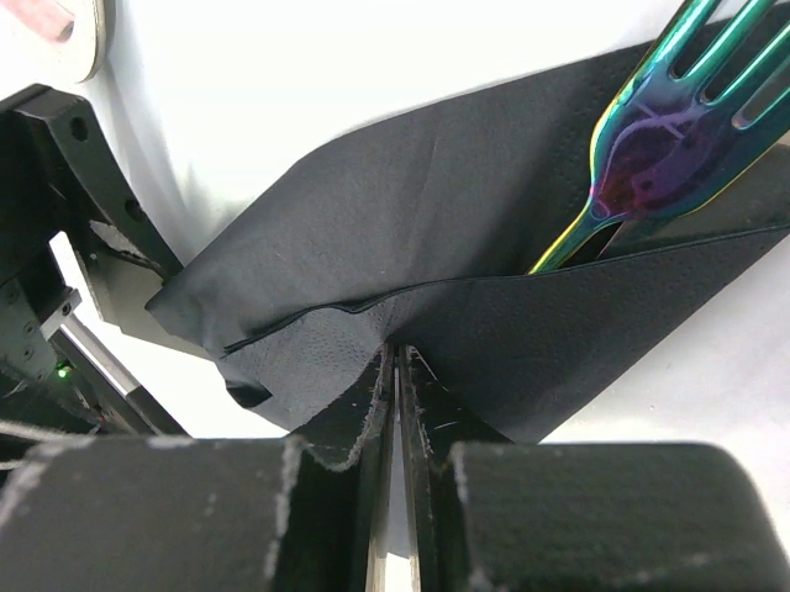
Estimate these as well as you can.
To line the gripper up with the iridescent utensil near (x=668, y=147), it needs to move 48 mm right.
